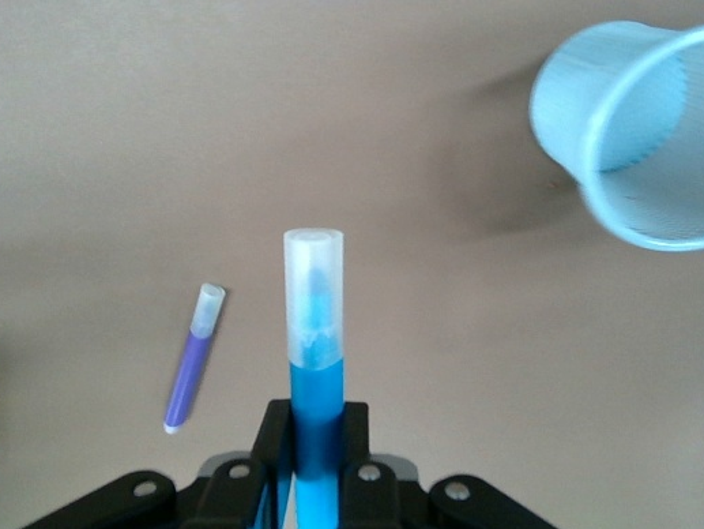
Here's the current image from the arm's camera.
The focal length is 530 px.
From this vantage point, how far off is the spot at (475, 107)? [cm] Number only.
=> 29.2
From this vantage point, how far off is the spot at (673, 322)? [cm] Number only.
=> 34.9
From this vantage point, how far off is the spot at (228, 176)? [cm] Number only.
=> 32.1
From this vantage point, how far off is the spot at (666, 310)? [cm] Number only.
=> 34.5
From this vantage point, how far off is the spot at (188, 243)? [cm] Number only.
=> 34.4
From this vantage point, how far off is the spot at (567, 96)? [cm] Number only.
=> 24.1
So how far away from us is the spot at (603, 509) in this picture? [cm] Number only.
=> 43.5
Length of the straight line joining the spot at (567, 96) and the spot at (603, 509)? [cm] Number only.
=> 35.5
